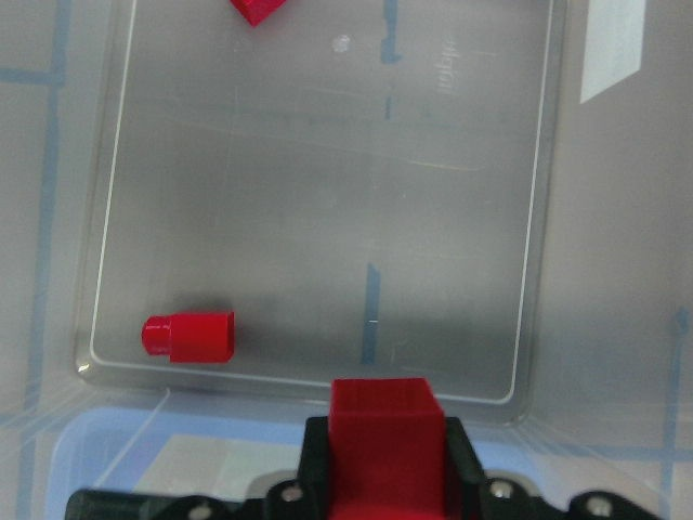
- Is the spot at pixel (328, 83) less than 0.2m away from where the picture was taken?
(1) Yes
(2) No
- 2
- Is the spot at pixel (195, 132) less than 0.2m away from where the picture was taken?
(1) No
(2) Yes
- 1
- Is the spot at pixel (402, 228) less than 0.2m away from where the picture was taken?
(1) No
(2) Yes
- 1
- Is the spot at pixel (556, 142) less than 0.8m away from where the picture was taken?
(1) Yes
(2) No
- 1
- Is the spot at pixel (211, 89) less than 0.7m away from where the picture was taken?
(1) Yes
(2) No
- 1
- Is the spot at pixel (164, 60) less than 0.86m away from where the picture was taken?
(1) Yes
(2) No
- 1
